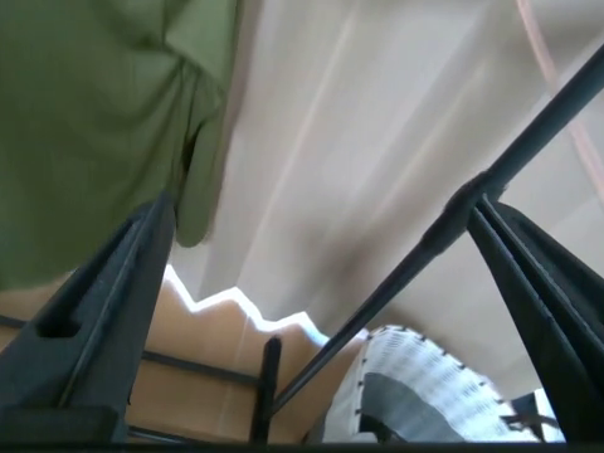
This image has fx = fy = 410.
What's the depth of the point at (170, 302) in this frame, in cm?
About 99.5 cm
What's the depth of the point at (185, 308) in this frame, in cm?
About 100.1 cm
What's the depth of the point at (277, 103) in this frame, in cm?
About 61.6 cm
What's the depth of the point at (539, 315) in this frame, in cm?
About 11.2 cm
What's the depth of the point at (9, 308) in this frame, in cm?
About 87.5 cm
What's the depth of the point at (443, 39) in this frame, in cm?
About 52.2 cm
